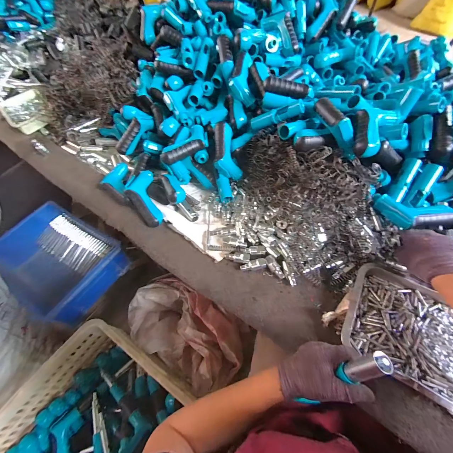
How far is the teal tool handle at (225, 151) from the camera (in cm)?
56.0
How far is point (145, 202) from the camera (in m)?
0.517
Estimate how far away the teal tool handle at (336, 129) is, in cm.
45.0
